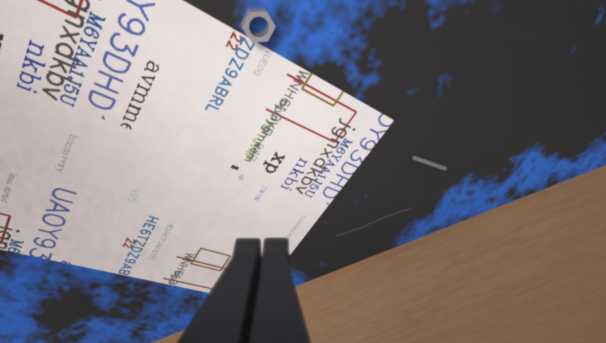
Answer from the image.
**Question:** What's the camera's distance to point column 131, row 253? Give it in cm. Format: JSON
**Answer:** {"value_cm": 29.0}

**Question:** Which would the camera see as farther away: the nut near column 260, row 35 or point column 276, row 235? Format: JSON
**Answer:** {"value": "point column 276, row 235"}

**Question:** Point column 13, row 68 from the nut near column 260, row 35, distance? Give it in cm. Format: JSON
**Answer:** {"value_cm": 13.3}

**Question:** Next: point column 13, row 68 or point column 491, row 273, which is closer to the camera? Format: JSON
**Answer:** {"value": "point column 13, row 68"}

